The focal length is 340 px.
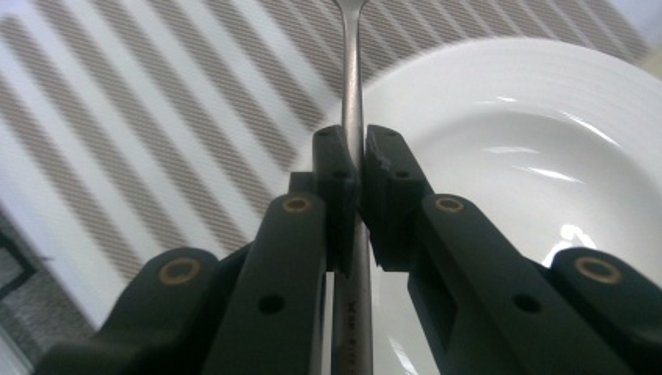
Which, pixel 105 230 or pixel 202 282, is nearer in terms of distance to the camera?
pixel 202 282

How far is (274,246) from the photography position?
67 millimetres

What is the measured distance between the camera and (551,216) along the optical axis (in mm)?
162

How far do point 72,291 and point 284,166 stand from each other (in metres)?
0.11

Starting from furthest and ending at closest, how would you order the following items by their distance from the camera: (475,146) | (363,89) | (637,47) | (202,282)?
1. (637,47)
2. (475,146)
3. (363,89)
4. (202,282)

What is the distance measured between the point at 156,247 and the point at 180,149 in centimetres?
4.6

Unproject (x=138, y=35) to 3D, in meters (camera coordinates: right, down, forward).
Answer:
(-0.094, -0.074, 0.164)

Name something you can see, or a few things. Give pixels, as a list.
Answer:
- utensil (353,94)

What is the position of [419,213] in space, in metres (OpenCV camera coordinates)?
(0.021, 0.006, 0.080)

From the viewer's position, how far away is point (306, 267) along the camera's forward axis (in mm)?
61

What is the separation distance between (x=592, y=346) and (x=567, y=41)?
19.0 cm

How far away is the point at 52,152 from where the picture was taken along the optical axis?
154 millimetres

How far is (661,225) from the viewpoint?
14.8cm

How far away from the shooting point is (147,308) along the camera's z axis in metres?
0.06

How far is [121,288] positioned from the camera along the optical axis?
0.489 ft

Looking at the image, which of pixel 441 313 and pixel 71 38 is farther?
pixel 71 38

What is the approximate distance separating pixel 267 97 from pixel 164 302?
0.12m

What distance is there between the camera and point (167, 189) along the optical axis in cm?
15.6
